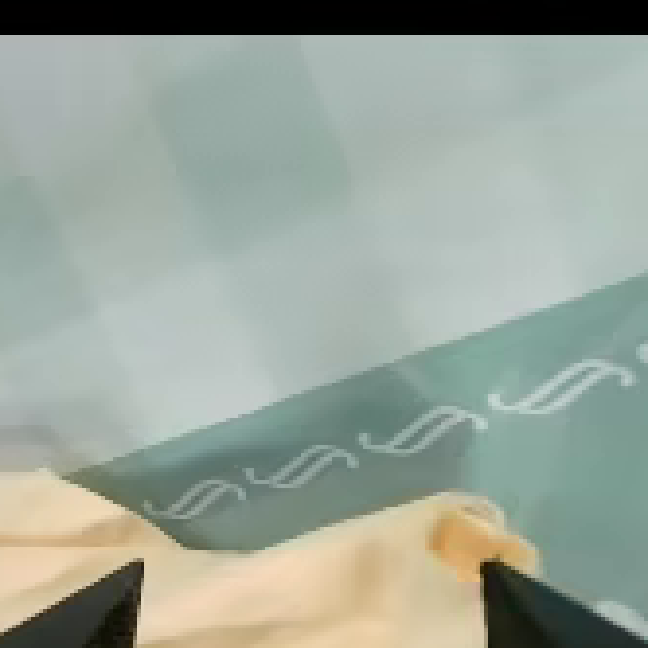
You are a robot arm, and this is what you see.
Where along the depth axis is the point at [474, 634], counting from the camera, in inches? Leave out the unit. 9.2
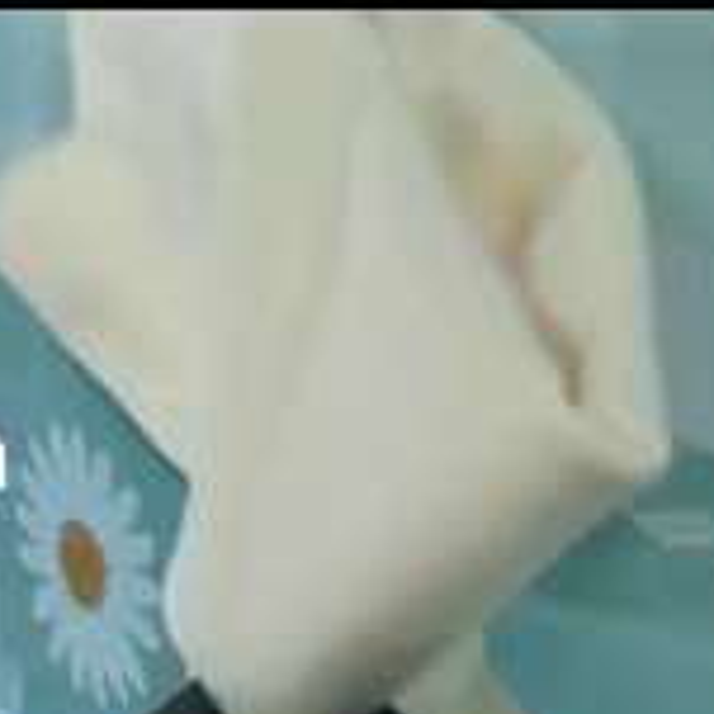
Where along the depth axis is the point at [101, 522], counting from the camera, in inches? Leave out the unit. 17.6
